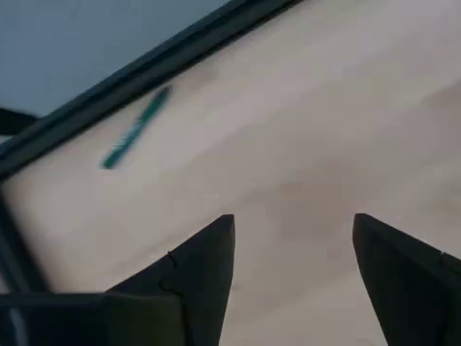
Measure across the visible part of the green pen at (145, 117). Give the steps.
Real size ≈ 9.1 cm
Opposite edges: (106, 168), (170, 85)
Size in pixels = √((170 − 106)² + (168 − 85)²) = 105 px
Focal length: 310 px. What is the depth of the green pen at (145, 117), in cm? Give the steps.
Depth = focal length × real size / size in pixels = 310 × 9.1 / 105 = 26.9 cm
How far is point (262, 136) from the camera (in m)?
0.256
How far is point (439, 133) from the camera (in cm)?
24.4
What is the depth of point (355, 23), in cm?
24.8
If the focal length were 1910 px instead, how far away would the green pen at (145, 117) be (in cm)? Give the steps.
Depth = focal length × real size / size in pixels = 1910 × 9.1 / 105 = 165.5 cm
